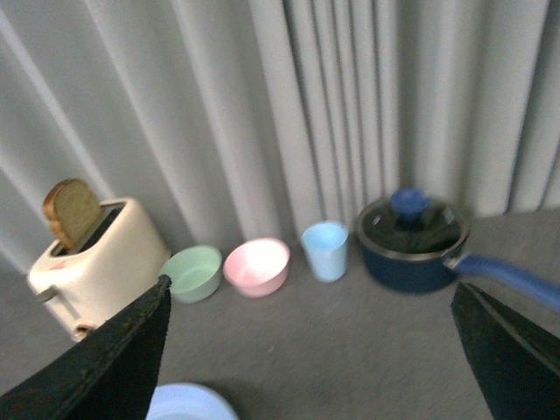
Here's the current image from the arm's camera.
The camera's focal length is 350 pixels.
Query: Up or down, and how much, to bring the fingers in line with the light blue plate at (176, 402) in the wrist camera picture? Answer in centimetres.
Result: 35.8 centimeters down in the wrist view.
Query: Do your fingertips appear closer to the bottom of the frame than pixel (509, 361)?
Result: No.
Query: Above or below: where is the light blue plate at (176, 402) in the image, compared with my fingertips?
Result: The light blue plate at (176, 402) appears below the fingertips in the image.
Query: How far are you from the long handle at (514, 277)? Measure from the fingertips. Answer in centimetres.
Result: approx 43.1 centimeters
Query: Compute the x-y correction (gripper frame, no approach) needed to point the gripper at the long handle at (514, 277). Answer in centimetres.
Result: The gripper should go 27.8 centimeters to the right and 21.0 centimeters down.
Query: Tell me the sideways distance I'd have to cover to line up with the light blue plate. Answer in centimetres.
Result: 14.1 centimeters to the left, approximately.
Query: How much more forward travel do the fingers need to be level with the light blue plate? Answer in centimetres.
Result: Approx. 18.5 centimeters.
